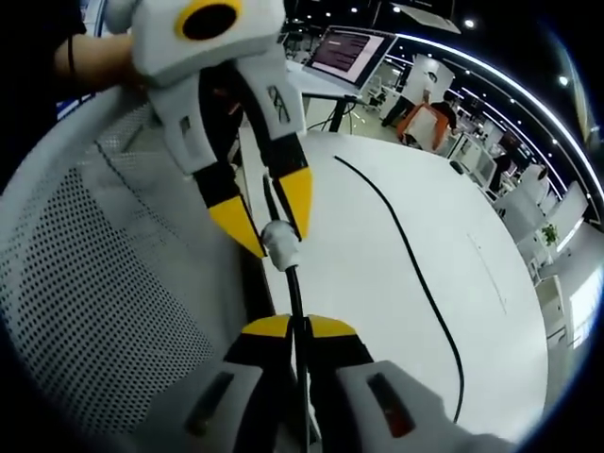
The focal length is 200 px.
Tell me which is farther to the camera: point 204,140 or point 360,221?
point 360,221

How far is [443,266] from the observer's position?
0.33 meters

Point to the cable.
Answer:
(291, 288)

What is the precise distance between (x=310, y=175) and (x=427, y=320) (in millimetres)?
300

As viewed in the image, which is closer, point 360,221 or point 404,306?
point 404,306

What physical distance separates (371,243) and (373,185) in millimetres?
175

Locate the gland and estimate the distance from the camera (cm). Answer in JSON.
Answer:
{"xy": [280, 242], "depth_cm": 12.1}

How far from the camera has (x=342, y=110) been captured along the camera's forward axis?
653mm

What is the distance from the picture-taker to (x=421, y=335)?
23.4cm

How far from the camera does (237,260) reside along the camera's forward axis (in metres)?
0.26

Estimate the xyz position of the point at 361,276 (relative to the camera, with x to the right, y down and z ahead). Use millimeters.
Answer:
(87, 69, 280)

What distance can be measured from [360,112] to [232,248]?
171.24 inches

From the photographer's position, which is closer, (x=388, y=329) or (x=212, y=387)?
(x=212, y=387)

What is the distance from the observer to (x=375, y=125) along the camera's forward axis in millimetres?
3283

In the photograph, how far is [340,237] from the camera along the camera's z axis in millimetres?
316

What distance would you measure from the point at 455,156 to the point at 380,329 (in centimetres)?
445.3

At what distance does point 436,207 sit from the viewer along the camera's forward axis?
1.546 feet

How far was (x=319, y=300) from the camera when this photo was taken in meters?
0.24

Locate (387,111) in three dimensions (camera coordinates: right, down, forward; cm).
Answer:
(186.4, -258.6, 355.4)
